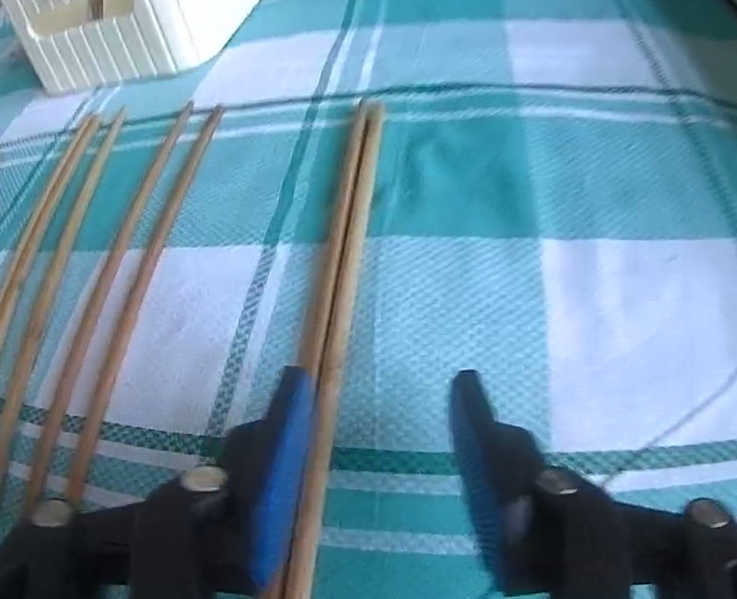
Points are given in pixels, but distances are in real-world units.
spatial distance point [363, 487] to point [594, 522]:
79 millimeters
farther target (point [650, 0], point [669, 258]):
Point [650, 0]
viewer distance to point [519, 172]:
192 millimeters
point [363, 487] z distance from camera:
135 millimeters
